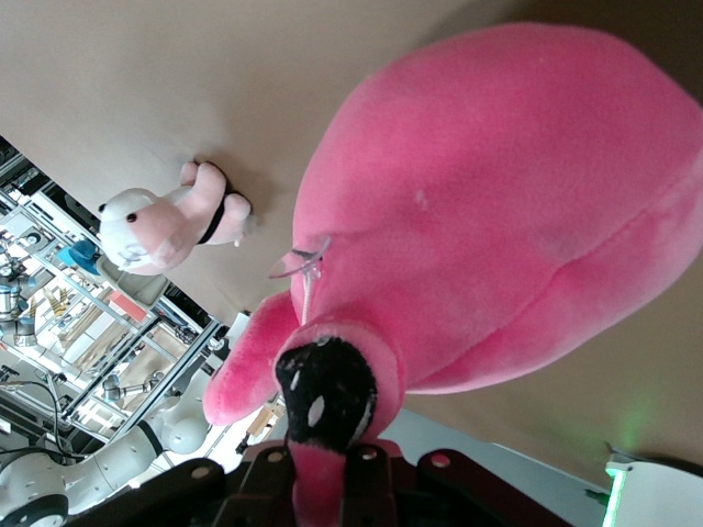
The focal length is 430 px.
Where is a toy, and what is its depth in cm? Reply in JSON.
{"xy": [493, 209], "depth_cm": 15.4}
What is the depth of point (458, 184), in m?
0.154
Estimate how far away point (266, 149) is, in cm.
45.4
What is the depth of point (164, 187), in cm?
77.9
